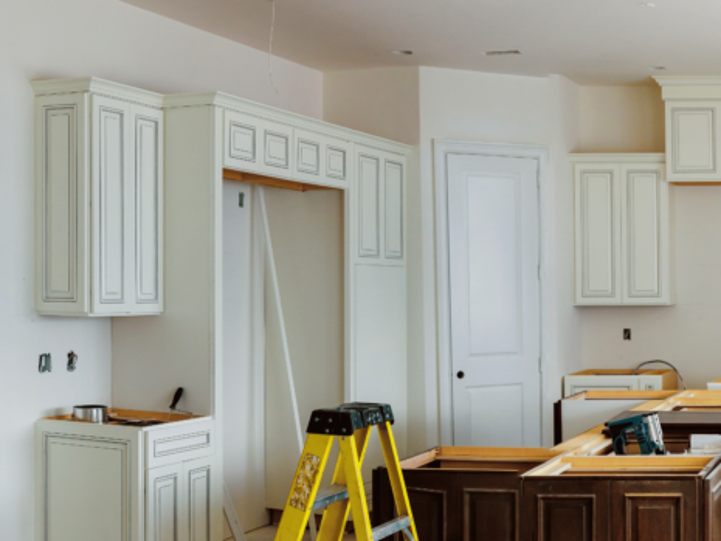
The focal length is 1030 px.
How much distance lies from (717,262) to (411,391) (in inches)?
104

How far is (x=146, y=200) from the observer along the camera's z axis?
5.28m

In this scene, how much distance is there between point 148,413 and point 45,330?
0.64m

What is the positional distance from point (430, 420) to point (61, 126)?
3140 mm

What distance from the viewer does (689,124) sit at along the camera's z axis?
7252 millimetres

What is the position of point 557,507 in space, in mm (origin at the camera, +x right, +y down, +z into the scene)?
(683, 823, 3505)

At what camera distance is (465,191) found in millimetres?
7092

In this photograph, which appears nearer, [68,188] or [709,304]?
[68,188]

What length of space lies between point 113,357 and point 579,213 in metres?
3.62

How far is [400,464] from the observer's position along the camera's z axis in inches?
146

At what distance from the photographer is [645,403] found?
19.6 ft

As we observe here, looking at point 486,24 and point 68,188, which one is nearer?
point 68,188

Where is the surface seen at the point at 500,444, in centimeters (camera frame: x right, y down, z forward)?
(98, 122, 714)

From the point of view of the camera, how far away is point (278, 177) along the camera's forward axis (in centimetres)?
579

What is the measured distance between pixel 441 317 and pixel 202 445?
7.63 ft

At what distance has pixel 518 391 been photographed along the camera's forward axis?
723 centimetres

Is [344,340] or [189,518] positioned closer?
[189,518]

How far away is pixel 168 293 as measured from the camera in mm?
5376

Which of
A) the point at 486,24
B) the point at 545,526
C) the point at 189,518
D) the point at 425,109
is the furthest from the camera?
the point at 425,109

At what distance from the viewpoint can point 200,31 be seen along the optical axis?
20.3 ft

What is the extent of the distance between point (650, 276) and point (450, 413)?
1.85 meters

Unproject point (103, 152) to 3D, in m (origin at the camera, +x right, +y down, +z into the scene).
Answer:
(-1.21, -0.56, 5.07)

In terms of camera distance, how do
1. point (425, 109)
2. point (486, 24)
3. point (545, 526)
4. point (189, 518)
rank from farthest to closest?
point (425, 109), point (486, 24), point (189, 518), point (545, 526)
